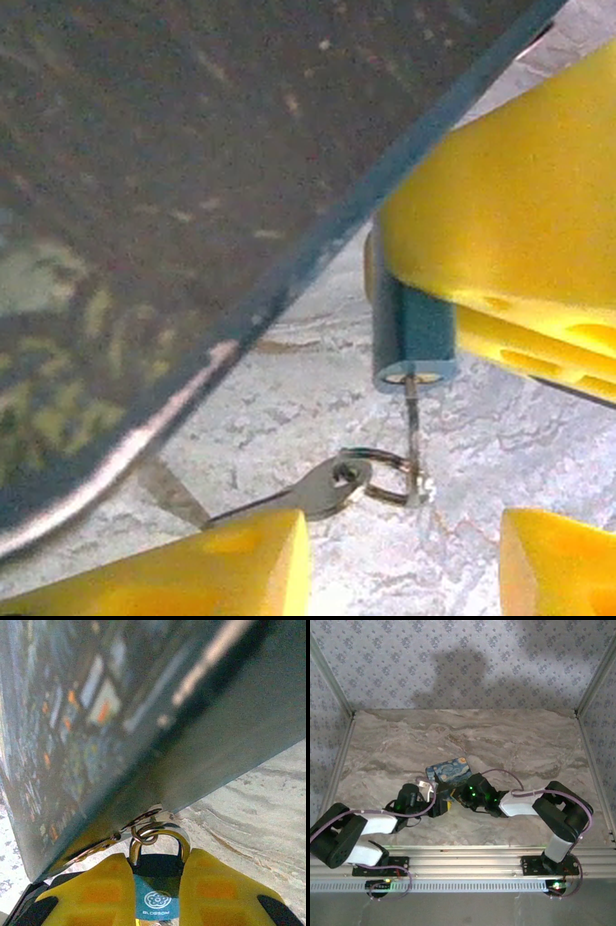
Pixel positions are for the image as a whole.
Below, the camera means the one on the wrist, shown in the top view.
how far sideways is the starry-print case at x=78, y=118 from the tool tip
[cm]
1.7 centimeters to the left.

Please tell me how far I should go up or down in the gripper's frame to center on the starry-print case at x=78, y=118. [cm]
6.3 centimeters up.

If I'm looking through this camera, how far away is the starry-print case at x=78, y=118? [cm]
About 3.7 centimeters.

